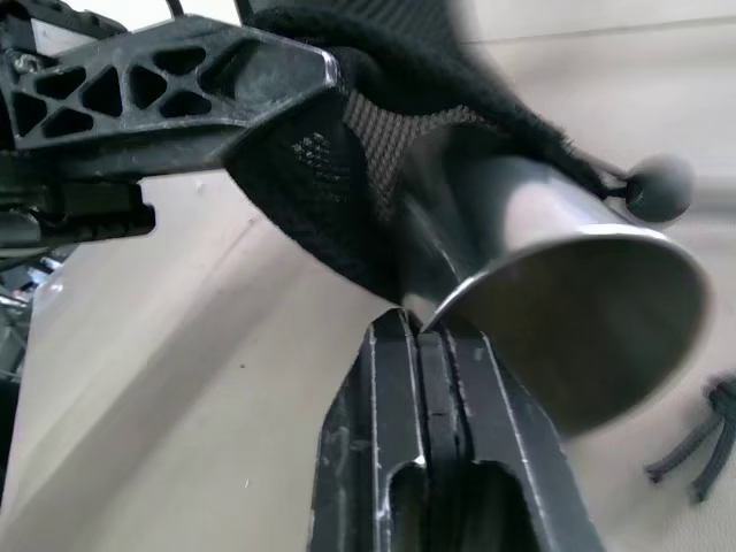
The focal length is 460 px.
What's farther from the viewpoint: the spot at pixel (424,377) or the spot at pixel (254,301)?
spot at pixel (254,301)
the depth at the spot at pixel (464,276), in cm? Digits only.
7.8
In this image, which is closer: the spot at pixel (25,235) or the spot at pixel (152,489)?
spot at pixel (25,235)
How much distance lies between the spot at pixel (428,390) and the spot at pixel (254,301), point to point, in cm? Digits only.
17.8
Determine whether the spot at pixel (428,390) or the spot at pixel (731,504) is closer to the camera.
spot at pixel (428,390)
